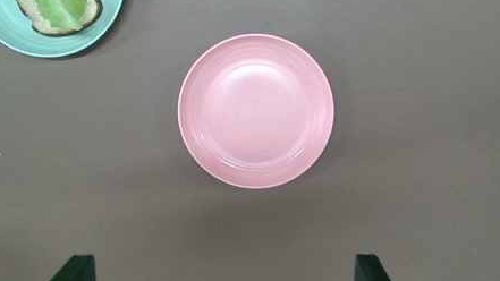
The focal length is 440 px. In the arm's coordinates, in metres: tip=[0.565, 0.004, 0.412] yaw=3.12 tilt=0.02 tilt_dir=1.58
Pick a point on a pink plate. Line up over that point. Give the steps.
Pink plate: at (256, 110)
Where the gripper would land: (246, 111)
Offset right in the image: about 0.014 m
Offset up in the image: about 0.001 m
Image right, in the arm's axes = (cos(yaw), sin(yaw)) = (cos(3.12), sin(3.12)) = (-1.000, 0.022)
Image up, in the arm's axes = (-sin(yaw), cos(yaw)) = (-0.022, -1.000)
Move = offset right * image right + offset up * image up = 0.014 * (-1.000, 0.022) + 0.001 * (-0.022, -1.000) = (-0.014, -0.001) m
Target = tip + move = (0.565, 0.004) + (-0.014, -0.001) = (0.551, 0.003) m
Distance to move = sqrt((-0.014)^2 + (-0.001)^2) = 0.014 m
Lined up before the move (within 0.02 m)? 0.014 < 0.02, so yes
